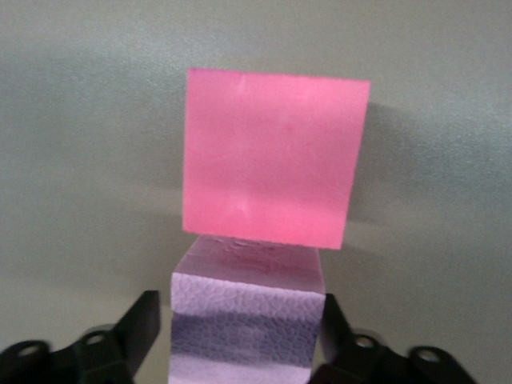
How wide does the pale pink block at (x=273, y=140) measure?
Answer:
0.059 meters, roughly.
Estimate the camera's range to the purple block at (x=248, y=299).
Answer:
Looks like 0.119 meters.
